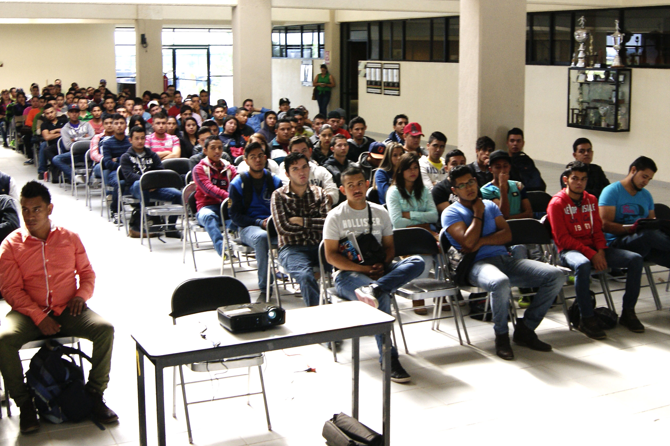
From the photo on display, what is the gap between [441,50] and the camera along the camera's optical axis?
19161 millimetres

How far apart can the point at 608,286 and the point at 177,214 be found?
184 inches

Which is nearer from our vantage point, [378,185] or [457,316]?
[457,316]

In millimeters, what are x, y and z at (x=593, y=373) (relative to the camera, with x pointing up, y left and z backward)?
(-968, -1669, -5633)

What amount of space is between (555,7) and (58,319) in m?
11.5

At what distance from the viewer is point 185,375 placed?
17.8ft

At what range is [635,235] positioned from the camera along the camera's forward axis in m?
6.76

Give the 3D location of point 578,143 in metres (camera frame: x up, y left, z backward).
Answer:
(0.70, -2.15, -7.59)

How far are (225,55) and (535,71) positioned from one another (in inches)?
661

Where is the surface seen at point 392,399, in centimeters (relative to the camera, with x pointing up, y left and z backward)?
(-104, -34, -520)

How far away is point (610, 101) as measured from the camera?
46.6 feet

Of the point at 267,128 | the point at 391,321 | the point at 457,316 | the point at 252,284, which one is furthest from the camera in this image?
the point at 267,128

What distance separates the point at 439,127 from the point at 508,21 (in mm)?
9923

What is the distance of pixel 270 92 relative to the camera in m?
15.6

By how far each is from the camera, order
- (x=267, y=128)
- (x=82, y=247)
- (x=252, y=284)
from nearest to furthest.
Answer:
(x=82, y=247) < (x=252, y=284) < (x=267, y=128)

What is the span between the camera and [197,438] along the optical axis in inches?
188

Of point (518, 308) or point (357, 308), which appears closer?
point (357, 308)

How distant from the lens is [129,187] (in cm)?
1016

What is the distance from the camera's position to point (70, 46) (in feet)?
83.8

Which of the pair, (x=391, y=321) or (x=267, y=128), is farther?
(x=267, y=128)

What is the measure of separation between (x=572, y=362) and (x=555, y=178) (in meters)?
8.77

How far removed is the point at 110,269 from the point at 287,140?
10.1 ft

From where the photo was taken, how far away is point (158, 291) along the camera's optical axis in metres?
7.69
